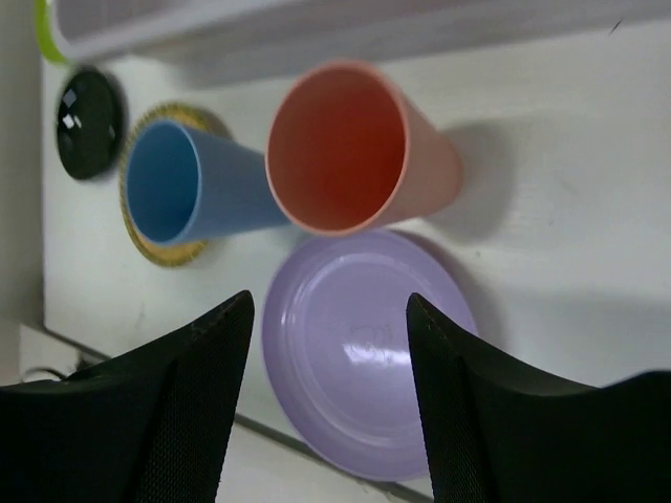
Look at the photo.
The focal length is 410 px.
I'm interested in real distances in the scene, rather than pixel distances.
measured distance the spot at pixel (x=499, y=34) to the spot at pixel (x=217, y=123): 11 inches
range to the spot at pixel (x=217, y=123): 17 inches
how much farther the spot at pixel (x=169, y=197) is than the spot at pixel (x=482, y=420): 10 inches
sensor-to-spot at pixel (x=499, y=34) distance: 11 inches
